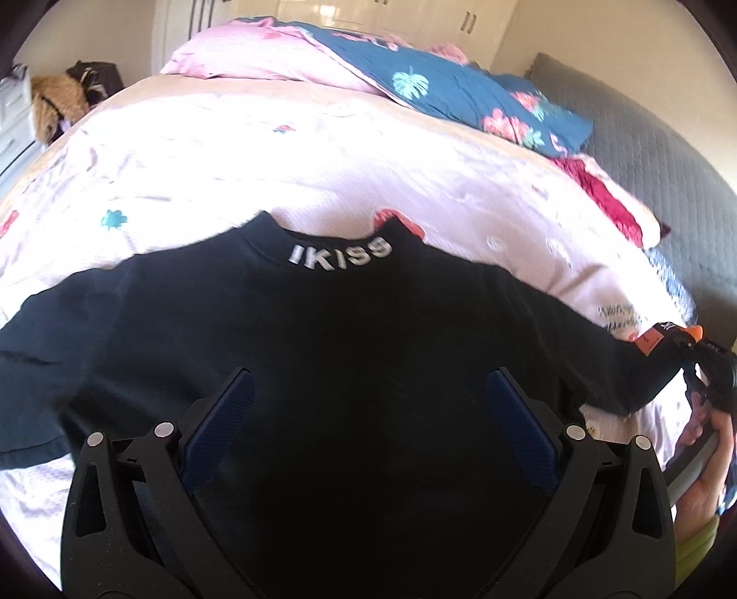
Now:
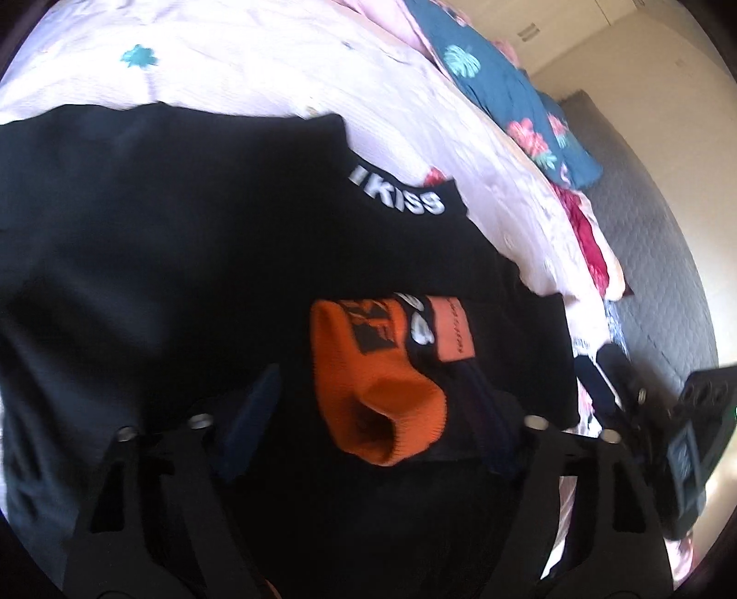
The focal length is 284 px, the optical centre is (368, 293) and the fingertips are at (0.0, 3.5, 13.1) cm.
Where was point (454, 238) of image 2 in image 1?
[413, 270]
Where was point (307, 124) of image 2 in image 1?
[242, 229]
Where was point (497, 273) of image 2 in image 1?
[477, 284]
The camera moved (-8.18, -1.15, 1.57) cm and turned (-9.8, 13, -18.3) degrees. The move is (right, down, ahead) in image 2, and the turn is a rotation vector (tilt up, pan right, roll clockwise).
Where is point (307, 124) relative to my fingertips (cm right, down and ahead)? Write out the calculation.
Match in image 1: (242, 229)
Lens distortion: noticeable, but triangulation still works here
With the camera's turn undone = (242, 229) rotated by (9.8, -13, 18.3) degrees = (185, 106)
Parallax in x = 185 - 307 = -122 px
Pixels from centre = 185 - 368 = -183 px
Depth = (focal length * move right - pixels from centre * move ahead) / parallax = (284 * (-8.18) - (-183) * 1.57) / (-122) = (-2323.12 - (-287.31)) / (-122) = -2035.81 / (-122) = 16.7 cm
Right of the camera ≈ -4.1 cm
Down from the camera ≈ -11.7 cm
Offset = (right, down, depth) - fingertips = (-4.1, -11.7, 16.7) - (0.0, 3.5, 13.1) = (-4.1, -15.2, 3.6) cm
Is that point where the fingertips would close? no
